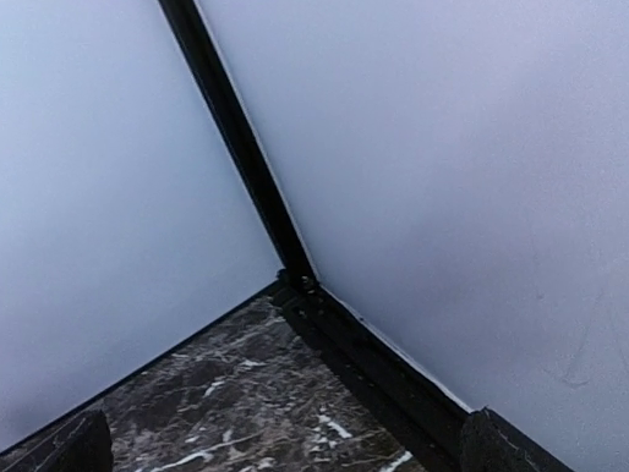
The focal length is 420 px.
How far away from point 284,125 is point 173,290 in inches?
10.32

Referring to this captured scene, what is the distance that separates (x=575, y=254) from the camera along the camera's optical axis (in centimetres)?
16.8

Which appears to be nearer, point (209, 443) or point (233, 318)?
point (209, 443)

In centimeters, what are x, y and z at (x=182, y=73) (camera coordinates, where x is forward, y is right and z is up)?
(42.9, -14.6, 18.2)

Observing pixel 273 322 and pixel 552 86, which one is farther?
pixel 273 322

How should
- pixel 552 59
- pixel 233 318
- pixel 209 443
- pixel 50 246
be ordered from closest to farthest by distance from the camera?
pixel 552 59
pixel 209 443
pixel 50 246
pixel 233 318

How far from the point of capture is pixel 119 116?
40.9 centimetres

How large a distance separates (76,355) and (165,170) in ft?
0.882

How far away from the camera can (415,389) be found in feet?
1.197

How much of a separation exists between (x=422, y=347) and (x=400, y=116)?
0.750ft

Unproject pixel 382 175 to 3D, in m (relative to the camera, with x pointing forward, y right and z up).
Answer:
(0.287, 0.047, 0.042)

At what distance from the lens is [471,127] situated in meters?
0.188

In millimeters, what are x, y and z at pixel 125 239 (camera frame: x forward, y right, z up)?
(458, -221, -4)

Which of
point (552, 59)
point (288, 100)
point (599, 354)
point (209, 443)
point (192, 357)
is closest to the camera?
point (552, 59)

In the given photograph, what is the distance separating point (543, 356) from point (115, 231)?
44.0 cm

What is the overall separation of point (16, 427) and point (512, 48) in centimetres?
68.0

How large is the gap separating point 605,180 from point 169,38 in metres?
0.431

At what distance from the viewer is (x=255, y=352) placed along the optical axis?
46.4 cm

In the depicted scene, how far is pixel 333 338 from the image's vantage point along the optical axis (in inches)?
17.80

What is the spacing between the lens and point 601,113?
122mm

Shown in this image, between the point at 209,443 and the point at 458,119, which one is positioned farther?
the point at 209,443

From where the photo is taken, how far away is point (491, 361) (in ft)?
0.919

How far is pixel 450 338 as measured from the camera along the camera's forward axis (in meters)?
0.319
